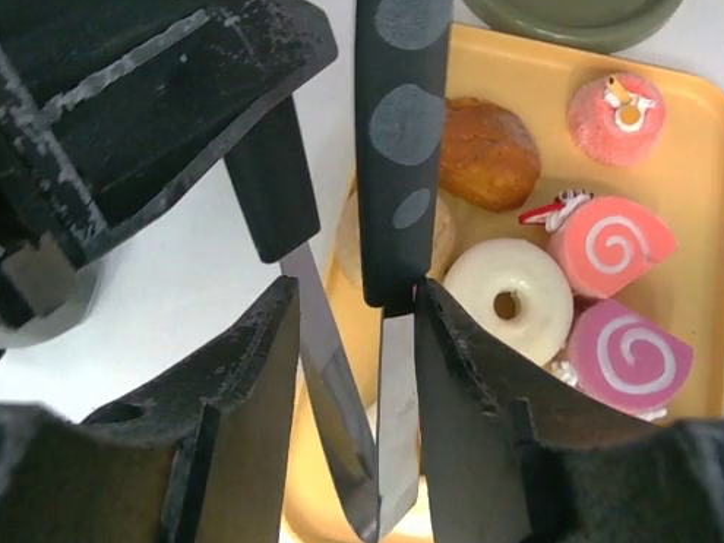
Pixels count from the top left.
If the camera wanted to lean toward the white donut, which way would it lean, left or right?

right

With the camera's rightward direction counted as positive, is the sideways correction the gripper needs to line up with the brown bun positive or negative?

positive

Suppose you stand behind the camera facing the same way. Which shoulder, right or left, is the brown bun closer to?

right

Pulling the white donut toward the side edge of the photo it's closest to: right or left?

right

